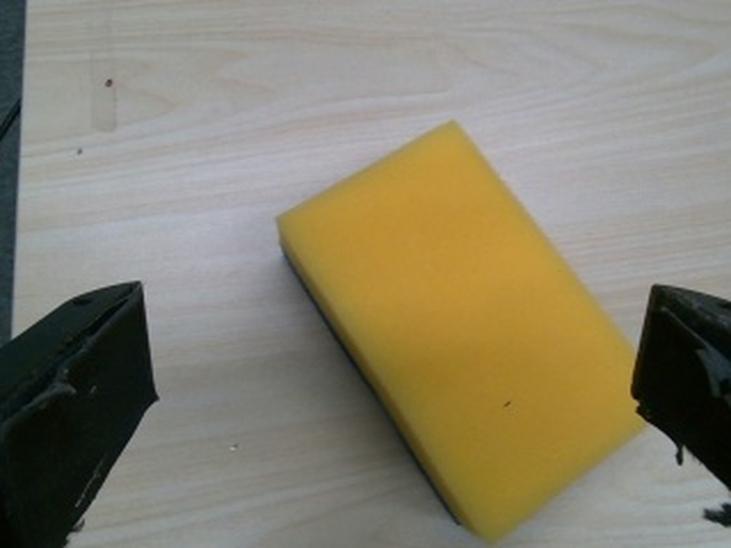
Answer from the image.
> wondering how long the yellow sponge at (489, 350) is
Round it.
It's about 11 centimetres long.
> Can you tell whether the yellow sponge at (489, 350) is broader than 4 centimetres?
yes
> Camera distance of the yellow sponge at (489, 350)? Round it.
Around 15 centimetres.
